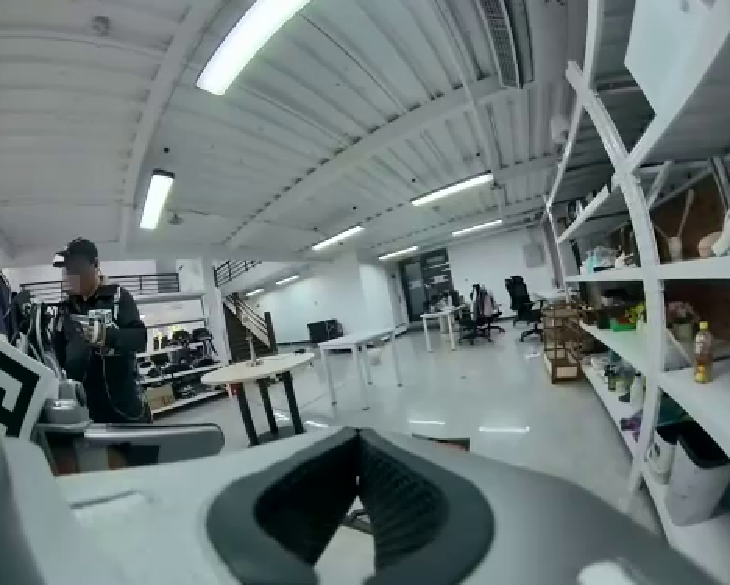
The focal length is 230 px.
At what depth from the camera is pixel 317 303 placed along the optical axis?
18.479ft

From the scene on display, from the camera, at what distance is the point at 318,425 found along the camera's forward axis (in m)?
2.08

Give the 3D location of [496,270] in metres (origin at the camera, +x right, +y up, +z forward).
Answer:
(3.120, 0.554, 5.208)

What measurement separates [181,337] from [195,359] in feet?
1.47

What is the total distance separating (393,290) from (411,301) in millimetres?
564

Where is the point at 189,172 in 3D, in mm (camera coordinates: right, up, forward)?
(-1913, 1365, 2112)

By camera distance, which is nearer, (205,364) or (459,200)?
(205,364)

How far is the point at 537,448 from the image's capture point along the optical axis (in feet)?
3.62

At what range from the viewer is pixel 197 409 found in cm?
287.6

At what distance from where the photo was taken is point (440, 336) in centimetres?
586.8

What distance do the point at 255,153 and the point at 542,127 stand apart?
342.9cm

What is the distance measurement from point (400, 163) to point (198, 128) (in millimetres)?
2372

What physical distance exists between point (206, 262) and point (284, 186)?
2337mm

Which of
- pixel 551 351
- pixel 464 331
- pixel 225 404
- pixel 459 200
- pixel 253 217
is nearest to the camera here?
pixel 551 351

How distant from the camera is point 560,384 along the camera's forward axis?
70.98 inches

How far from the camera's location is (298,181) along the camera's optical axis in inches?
115.80

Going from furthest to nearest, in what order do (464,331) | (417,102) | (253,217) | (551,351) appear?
1. (464,331)
2. (253,217)
3. (551,351)
4. (417,102)

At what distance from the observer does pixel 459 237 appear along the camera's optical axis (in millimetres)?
5480

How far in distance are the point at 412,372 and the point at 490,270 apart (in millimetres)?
3420

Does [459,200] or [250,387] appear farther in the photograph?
[459,200]

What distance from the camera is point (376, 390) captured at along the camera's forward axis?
9.354 feet

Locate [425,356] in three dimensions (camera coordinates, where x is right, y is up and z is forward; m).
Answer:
(1.114, -1.171, 4.176)

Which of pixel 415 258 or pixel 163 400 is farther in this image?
pixel 415 258
